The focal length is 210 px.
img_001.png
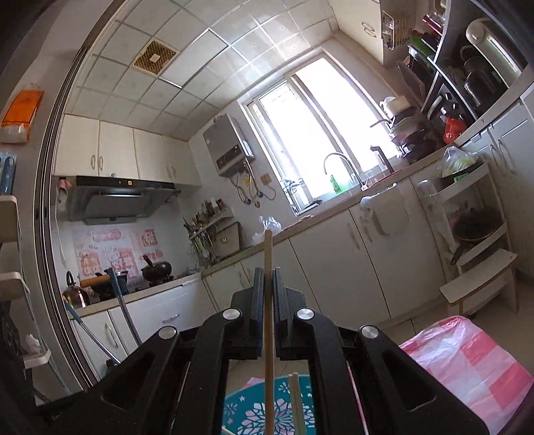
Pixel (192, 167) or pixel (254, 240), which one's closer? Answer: Pixel (254, 240)
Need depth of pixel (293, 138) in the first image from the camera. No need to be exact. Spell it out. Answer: Six feet
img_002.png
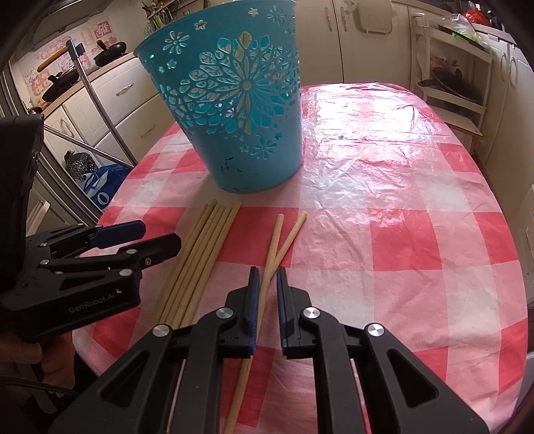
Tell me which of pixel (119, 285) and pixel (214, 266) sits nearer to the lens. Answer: Pixel (119, 285)
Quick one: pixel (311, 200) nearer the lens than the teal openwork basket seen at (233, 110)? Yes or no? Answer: No
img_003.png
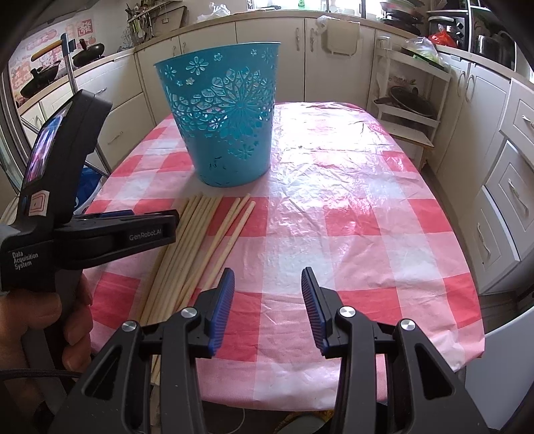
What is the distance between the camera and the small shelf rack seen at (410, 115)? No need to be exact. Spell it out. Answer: Two feet
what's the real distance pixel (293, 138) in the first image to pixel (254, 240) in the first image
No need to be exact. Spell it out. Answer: Three feet
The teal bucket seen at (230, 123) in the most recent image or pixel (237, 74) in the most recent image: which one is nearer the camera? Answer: Pixel (237, 74) in the most recent image
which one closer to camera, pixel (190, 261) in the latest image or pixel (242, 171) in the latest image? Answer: Pixel (190, 261) in the latest image
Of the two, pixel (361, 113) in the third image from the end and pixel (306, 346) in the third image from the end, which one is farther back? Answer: Pixel (361, 113) in the third image from the end
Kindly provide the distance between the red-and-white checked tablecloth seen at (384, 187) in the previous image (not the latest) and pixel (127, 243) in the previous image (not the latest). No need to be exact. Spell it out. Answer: One foot
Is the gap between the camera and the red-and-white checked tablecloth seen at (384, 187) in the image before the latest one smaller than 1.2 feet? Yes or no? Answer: Yes
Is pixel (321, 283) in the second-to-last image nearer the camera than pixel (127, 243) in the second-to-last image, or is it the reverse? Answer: Pixel (321, 283) in the second-to-last image
